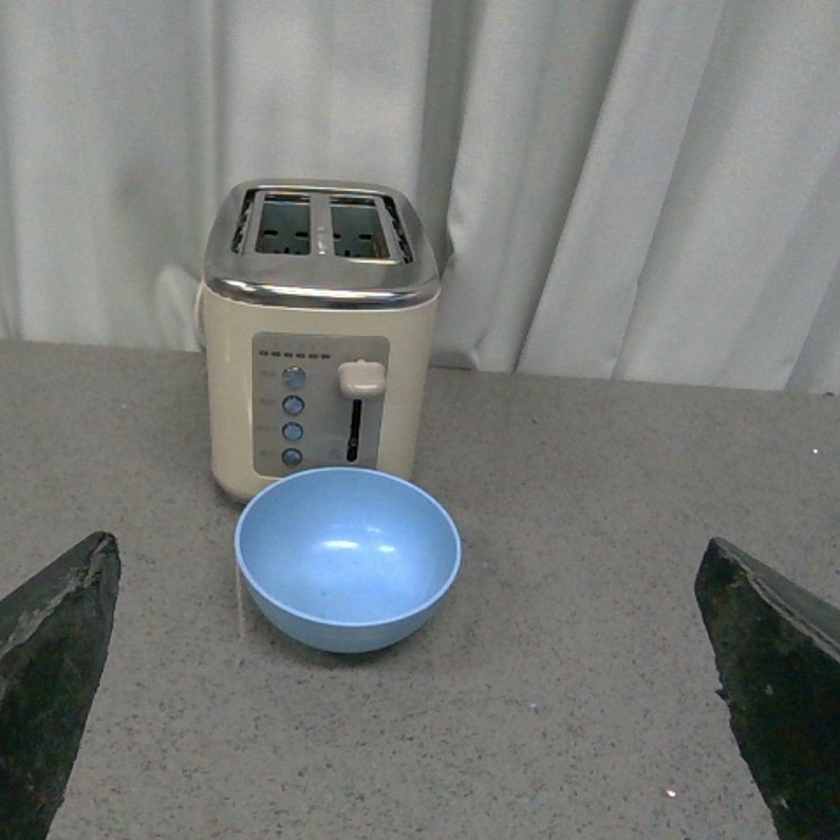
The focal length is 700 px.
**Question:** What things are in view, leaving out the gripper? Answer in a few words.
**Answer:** A toaster, a bowl and a curtain.

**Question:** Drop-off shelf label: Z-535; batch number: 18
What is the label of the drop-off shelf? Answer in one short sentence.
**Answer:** The drop-off shelf label is Z-535.

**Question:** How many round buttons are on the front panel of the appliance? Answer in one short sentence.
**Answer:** There are four round buttons.

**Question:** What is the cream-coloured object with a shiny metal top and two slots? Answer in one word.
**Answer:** Toaster

